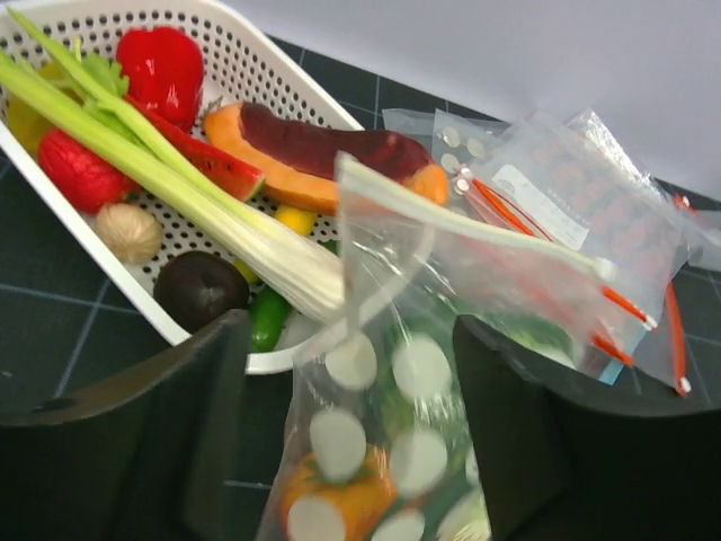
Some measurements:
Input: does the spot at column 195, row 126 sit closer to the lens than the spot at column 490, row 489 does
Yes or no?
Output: no
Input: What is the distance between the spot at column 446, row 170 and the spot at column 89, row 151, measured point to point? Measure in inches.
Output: 15 inches
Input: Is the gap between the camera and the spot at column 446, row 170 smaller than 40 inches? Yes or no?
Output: yes
